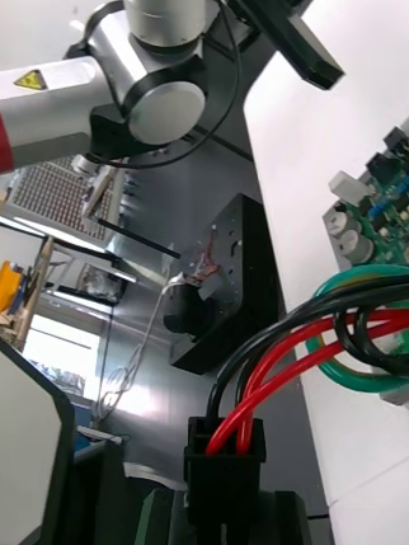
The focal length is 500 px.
Report the depth value at the spot at pixel (47, 520). Use m. Just the number. 0.33
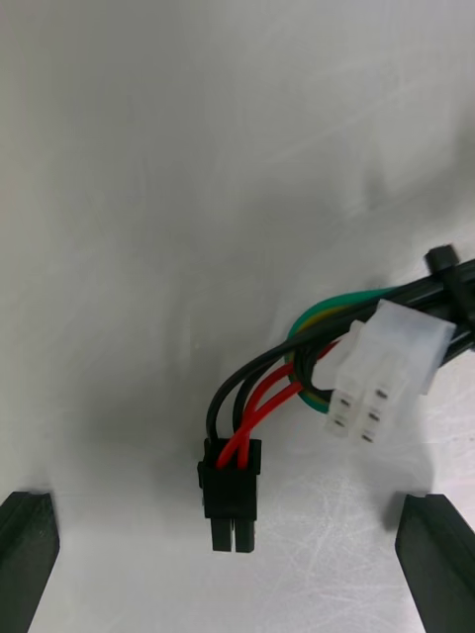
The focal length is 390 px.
Report the depth value at the spot at pixel (32, 427). Use m. Just the number. 0.09
